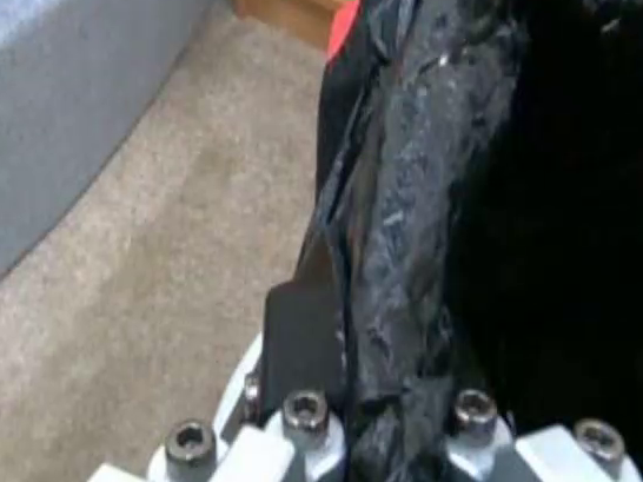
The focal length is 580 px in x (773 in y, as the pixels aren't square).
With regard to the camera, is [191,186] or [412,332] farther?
[191,186]

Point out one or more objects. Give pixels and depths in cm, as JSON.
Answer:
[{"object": "crinkly black bag", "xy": [617, 144], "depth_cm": 17.9}]

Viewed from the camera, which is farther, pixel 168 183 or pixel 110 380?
pixel 168 183

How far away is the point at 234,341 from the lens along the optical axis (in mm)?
536

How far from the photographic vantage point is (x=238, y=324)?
0.546 m

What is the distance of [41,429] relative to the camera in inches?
18.29

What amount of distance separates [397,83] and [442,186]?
0.063ft

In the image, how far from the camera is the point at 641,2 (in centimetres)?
14.3

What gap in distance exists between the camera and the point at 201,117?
0.690 m

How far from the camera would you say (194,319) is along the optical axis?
1.778ft

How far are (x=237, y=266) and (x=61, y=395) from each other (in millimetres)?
189

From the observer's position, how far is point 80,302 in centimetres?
53.3

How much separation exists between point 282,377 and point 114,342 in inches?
17.83

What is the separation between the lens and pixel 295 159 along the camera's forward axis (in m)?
0.673

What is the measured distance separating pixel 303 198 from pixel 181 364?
0.204 meters

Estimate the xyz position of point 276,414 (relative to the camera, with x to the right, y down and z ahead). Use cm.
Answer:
(-0.8, 2.3, 10.1)

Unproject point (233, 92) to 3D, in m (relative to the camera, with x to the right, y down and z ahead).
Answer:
(-0.112, -0.139, 0.721)

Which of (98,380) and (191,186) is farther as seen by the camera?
(191,186)
